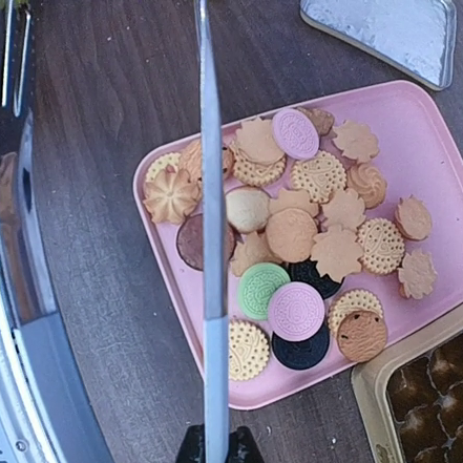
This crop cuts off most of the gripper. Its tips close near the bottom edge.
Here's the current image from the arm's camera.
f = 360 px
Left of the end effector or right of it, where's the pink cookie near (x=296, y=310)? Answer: From what I can see, right.
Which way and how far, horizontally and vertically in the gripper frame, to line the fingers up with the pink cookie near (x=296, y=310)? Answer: In the gripper's own frame, pointing the fingers straight at the pink cookie near (x=296, y=310) calls for a shift of 5.9 cm right and 5.7 cm down.
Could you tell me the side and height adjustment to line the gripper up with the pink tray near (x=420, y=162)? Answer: Slide 19.6 cm right and 4.5 cm up.
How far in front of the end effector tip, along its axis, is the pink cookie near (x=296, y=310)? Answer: 15.5 cm ahead.
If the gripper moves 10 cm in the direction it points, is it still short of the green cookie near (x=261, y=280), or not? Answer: Yes
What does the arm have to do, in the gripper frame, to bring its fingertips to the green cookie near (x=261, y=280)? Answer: The gripper should go 3.3 cm right, 3.8 cm down and 16.6 cm forward.
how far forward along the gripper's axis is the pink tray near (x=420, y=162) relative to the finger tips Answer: 24.3 cm ahead.
